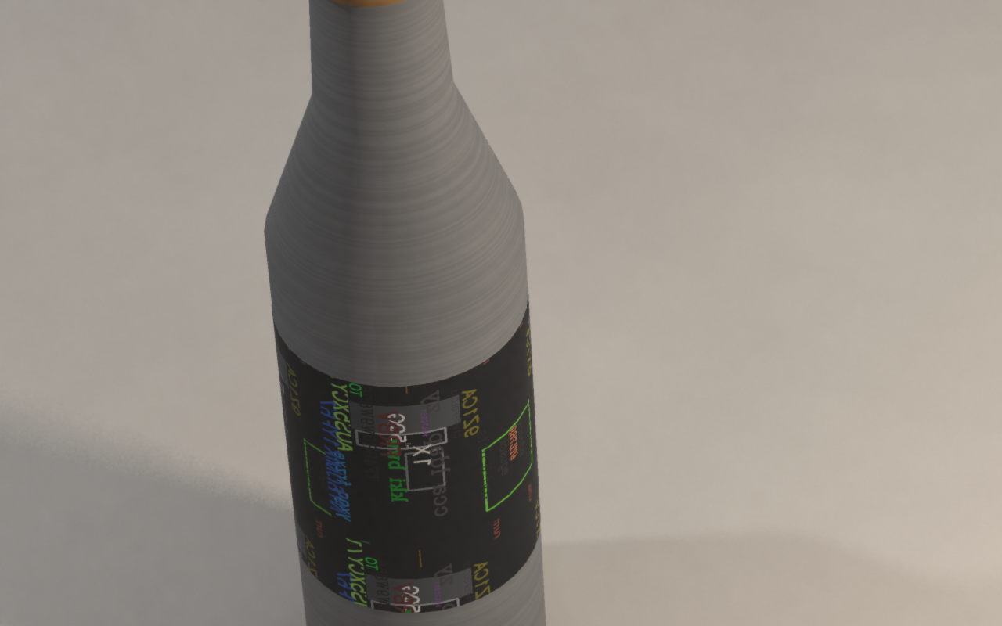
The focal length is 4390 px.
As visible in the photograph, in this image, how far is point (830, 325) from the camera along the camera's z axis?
1.181m

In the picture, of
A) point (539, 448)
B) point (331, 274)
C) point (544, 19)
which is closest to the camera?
point (331, 274)

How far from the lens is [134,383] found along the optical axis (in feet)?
3.859

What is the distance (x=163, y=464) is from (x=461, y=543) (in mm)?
138

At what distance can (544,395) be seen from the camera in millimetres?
1166

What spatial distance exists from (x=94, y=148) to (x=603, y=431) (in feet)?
0.618

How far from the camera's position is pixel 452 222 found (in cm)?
98.4

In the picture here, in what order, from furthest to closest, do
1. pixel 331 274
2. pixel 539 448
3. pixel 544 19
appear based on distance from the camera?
pixel 544 19, pixel 539 448, pixel 331 274

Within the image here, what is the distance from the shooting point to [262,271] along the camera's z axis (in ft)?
3.960

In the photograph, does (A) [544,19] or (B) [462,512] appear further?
(A) [544,19]

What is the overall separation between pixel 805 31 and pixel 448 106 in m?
0.314

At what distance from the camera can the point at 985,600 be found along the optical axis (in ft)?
3.620

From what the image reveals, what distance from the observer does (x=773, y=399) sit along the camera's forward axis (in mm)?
1161

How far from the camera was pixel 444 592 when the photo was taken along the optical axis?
3.446 feet

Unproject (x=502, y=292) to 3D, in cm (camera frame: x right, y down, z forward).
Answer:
(0.0, -0.5, 100.1)

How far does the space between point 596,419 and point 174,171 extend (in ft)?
0.520

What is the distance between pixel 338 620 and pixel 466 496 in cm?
5.6

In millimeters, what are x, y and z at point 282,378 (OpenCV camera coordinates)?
(-51, 15, 1029)

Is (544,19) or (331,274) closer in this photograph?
(331,274)

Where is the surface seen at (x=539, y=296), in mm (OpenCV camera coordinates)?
(11, -4, 1194)

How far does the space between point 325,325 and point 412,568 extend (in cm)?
7.7

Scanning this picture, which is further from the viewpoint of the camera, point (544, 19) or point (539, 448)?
point (544, 19)

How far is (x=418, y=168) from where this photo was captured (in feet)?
3.201
